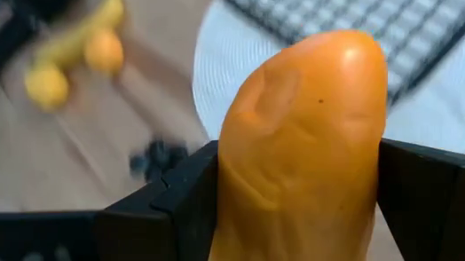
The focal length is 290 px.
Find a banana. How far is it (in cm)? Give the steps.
Pixel: (61, 51)
Edge pixels: (50, 62), (122, 4)
Span in the image = √((122 − 50)² + (62 − 4)²) = 92 px
Physical span ≈ 14.3 cm
Depth = focal length × physical span / span in the image = 290 × 14.3 / 92 = 45.1 cm
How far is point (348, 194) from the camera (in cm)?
8.1
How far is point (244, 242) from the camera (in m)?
0.085
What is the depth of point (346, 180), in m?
0.081
